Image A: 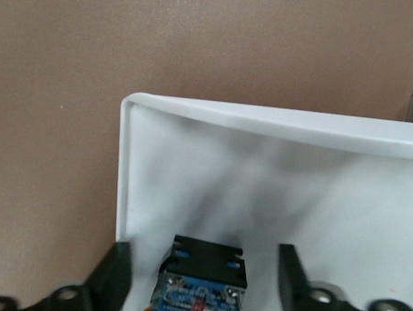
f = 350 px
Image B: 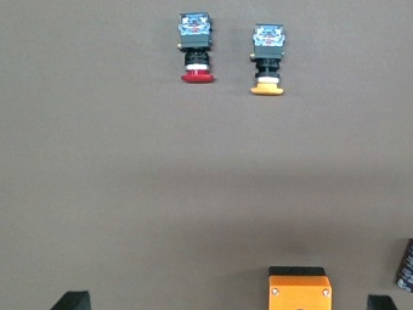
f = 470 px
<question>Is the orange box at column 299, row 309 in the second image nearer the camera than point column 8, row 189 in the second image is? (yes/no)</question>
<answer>yes</answer>
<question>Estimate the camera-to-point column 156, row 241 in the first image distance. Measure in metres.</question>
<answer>0.169m</answer>
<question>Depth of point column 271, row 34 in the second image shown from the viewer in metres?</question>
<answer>0.535m</answer>
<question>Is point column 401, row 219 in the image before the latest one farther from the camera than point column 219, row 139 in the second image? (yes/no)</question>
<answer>no</answer>
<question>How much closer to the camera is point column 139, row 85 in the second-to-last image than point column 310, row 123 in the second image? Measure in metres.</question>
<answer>0.350m</answer>
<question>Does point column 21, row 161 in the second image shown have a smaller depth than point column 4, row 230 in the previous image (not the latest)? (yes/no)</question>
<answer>no</answer>
